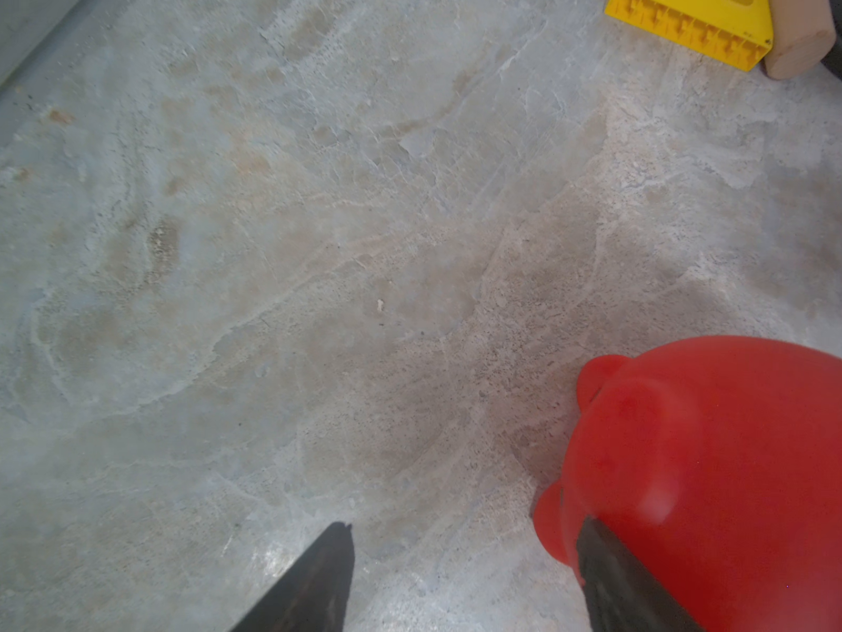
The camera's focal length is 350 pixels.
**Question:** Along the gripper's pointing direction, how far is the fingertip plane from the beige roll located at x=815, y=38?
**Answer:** 17.6 cm in the pointing direction.

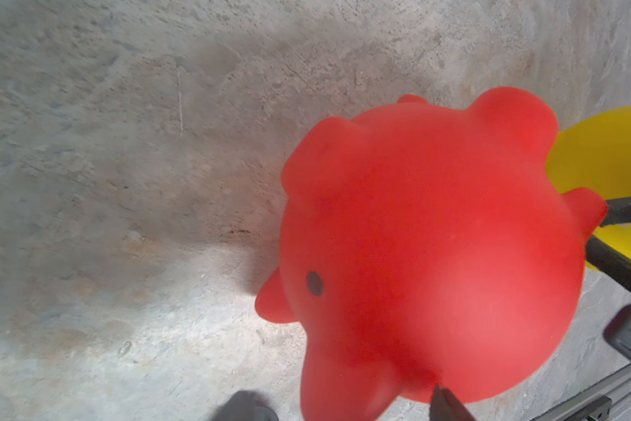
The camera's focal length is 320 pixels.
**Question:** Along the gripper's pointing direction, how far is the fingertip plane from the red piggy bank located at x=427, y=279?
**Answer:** 0.7 cm in the pointing direction.

